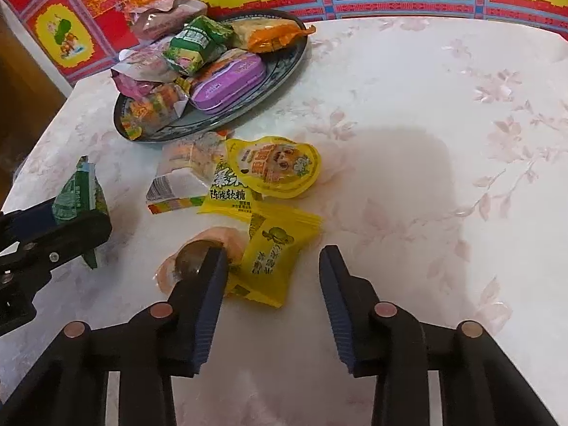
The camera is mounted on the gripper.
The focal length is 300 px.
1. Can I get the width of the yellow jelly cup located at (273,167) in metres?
0.047 metres
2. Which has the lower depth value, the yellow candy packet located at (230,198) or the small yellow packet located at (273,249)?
The small yellow packet
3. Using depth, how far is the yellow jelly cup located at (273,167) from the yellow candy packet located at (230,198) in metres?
0.026 metres
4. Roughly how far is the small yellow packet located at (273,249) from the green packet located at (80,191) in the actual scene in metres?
0.105 metres
